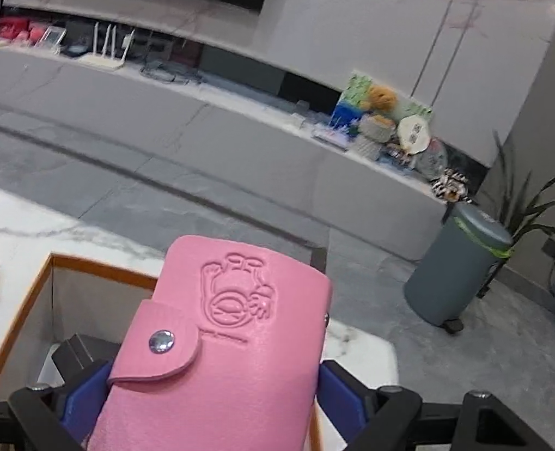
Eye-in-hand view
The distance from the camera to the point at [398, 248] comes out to 5.5 feet.
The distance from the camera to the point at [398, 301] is 4.6 feet.
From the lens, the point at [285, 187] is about 5.4 feet away.
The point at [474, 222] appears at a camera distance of 4.0 feet.
